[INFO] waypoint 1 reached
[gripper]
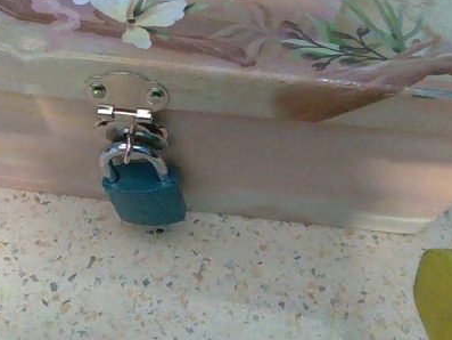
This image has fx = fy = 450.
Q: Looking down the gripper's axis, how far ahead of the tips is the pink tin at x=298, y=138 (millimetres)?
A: 46 mm
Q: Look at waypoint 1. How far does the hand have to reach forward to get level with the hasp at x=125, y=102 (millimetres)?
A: 42 mm
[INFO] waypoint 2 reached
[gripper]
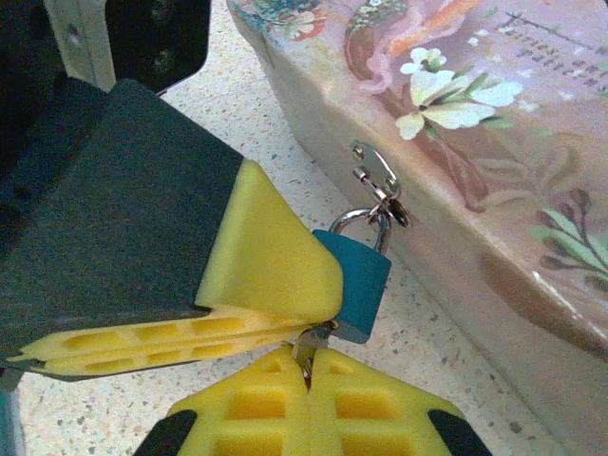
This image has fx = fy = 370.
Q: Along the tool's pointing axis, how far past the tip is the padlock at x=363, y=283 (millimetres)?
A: 16 mm
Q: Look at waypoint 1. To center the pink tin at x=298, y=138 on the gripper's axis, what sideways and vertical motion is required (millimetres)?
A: 32 mm to the right; 6 mm up
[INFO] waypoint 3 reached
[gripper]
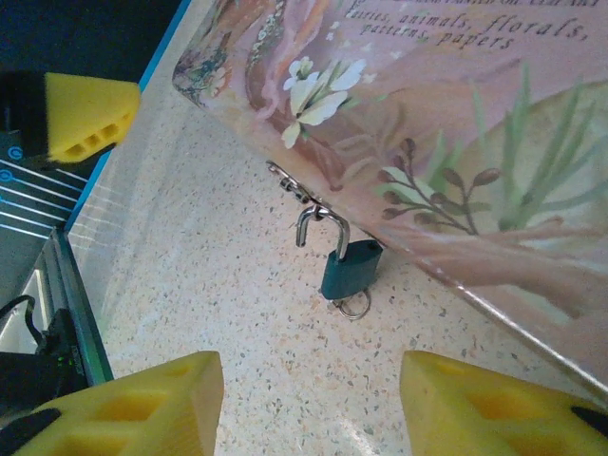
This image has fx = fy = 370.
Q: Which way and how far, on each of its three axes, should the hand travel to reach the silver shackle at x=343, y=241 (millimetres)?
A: 14 mm to the right; 1 mm up; 67 mm forward
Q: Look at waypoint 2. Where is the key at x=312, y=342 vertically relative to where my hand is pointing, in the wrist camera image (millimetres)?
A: 6 mm up
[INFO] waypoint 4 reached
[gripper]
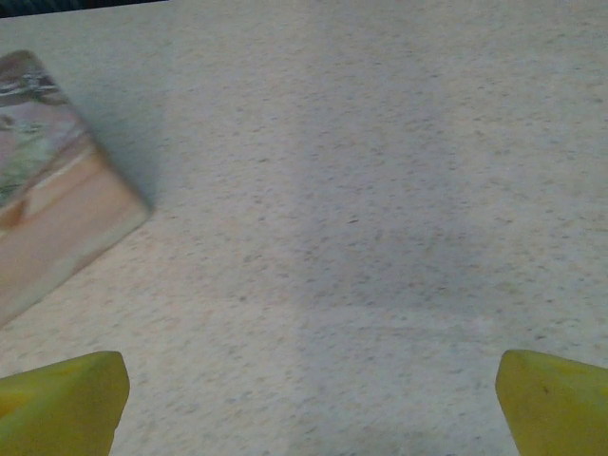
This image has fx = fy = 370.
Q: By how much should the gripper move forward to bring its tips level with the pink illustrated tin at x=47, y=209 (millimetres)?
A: 163 mm
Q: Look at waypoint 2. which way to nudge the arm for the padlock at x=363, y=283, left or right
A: right
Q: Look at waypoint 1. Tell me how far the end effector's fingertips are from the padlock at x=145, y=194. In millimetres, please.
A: 55 mm
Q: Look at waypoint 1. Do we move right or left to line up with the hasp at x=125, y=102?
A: left
